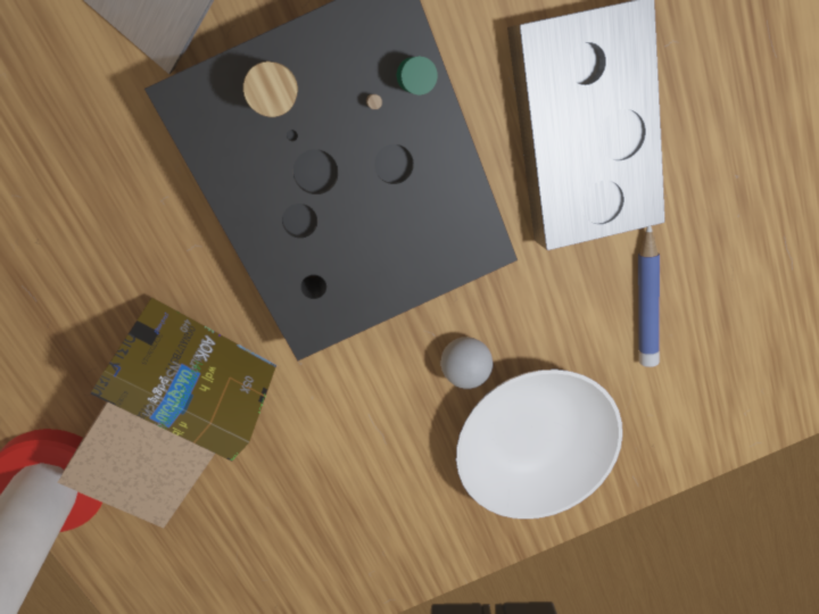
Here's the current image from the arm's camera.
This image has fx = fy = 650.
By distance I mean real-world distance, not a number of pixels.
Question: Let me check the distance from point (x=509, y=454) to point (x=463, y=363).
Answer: 13 cm.

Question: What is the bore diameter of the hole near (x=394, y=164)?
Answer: 3 cm.

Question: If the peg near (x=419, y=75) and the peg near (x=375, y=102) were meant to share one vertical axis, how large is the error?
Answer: 3 cm.

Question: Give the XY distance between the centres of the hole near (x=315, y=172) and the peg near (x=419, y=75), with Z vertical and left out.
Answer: 9 cm.

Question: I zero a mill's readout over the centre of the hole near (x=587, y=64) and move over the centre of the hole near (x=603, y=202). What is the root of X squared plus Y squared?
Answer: 10 cm.

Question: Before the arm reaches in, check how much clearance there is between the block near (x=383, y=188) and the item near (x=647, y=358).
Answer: 12 cm.

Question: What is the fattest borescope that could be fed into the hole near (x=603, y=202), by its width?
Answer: 3 cm.

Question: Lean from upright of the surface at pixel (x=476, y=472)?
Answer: 38°.

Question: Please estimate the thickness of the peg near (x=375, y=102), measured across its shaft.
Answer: 1 cm.

